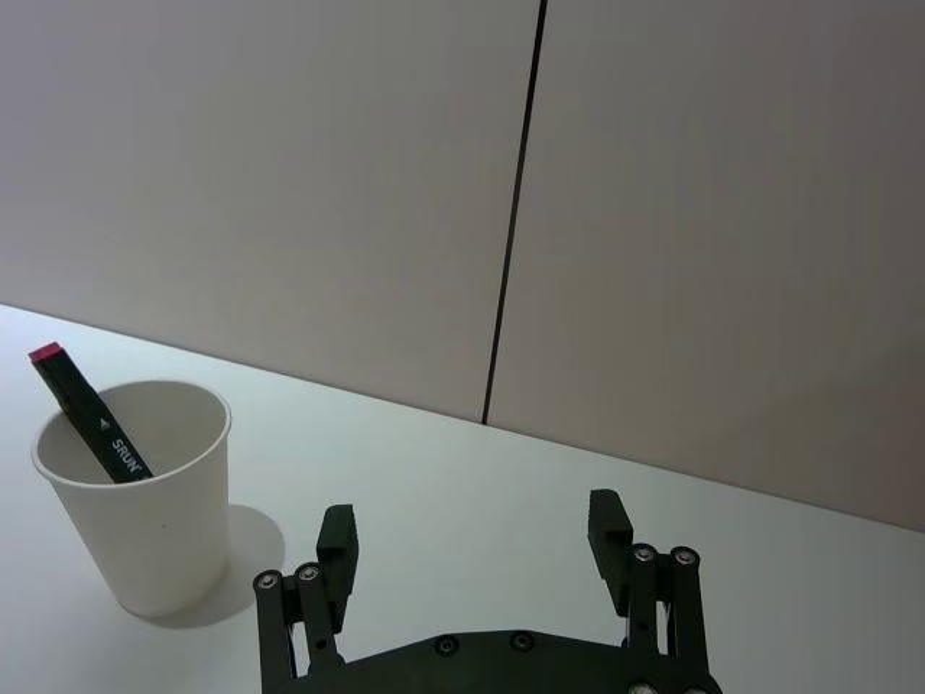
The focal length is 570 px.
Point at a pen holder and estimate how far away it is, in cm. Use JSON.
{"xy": [155, 534], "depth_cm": 27.4}
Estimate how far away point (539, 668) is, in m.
0.111
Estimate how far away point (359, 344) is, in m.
0.501
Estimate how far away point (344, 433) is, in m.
0.478
